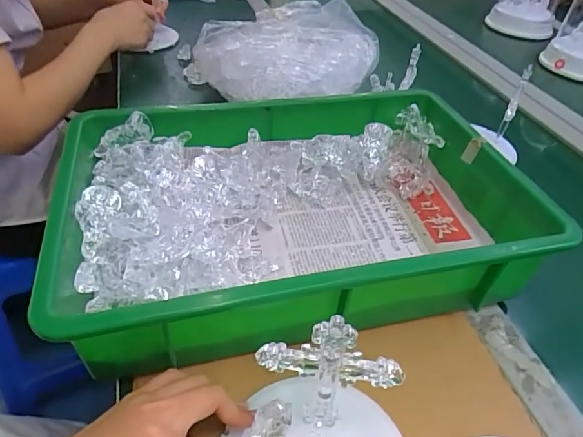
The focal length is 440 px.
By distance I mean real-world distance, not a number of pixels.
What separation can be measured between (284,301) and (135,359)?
12.0 cm

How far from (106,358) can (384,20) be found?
93.0cm

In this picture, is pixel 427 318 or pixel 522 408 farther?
pixel 427 318

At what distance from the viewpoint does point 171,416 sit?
269 mm

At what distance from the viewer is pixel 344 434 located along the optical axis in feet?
1.023

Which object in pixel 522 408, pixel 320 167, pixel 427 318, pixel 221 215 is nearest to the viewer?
pixel 522 408

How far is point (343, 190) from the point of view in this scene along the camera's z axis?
52.0cm

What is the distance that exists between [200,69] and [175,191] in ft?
1.143

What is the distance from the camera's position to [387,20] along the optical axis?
0.981 meters

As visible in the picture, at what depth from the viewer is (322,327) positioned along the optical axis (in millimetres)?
243

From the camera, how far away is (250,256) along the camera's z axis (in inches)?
16.60

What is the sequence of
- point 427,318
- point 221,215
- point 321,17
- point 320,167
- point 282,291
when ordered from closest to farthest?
point 282,291, point 427,318, point 221,215, point 320,167, point 321,17

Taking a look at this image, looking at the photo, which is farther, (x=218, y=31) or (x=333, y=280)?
(x=218, y=31)

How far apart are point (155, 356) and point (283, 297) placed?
0.110m

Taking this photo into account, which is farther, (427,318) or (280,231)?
(280,231)

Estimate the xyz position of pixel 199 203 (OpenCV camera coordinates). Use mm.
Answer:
(-90, -15, 430)

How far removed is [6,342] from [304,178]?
2.380 feet

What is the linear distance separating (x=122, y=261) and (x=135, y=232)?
25mm

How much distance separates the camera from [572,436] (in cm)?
33.4

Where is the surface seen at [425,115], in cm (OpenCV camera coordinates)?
(16.5, -12.8, 54.0)

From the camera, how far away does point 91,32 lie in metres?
0.684

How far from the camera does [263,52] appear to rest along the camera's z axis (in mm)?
595

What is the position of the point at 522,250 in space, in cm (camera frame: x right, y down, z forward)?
(17.7, 2.4, 33.9)
